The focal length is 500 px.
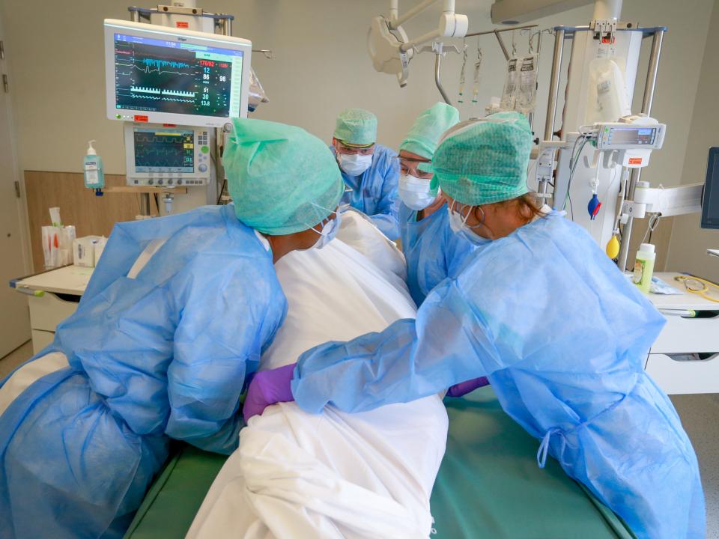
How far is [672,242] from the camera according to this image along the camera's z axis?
3.66m

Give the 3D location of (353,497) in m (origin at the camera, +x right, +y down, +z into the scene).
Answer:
(-0.01, 0.39, 0.86)

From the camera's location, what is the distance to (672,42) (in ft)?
11.0

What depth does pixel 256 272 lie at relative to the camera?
1175 mm

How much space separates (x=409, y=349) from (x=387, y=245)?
0.92m

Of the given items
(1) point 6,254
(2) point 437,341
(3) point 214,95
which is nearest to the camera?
(2) point 437,341

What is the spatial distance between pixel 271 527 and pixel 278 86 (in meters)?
3.22

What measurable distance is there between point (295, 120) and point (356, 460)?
3.02 meters

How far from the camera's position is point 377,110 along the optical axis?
11.7ft

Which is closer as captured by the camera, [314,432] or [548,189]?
[314,432]

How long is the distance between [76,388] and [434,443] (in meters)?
0.83

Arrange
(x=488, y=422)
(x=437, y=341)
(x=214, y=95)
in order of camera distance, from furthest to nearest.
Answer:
(x=214, y=95) → (x=488, y=422) → (x=437, y=341)

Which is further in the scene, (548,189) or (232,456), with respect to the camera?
(548,189)

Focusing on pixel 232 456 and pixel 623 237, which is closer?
pixel 232 456

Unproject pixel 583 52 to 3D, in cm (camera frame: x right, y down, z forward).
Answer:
(95, -92, 211)

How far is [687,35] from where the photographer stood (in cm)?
335

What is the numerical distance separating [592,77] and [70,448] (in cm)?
223

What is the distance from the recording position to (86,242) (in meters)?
2.38

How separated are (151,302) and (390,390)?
57 centimetres

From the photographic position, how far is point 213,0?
337 cm

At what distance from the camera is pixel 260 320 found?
118cm

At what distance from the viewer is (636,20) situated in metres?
3.33

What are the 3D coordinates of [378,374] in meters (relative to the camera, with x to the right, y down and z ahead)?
(0.04, 0.21, 1.01)
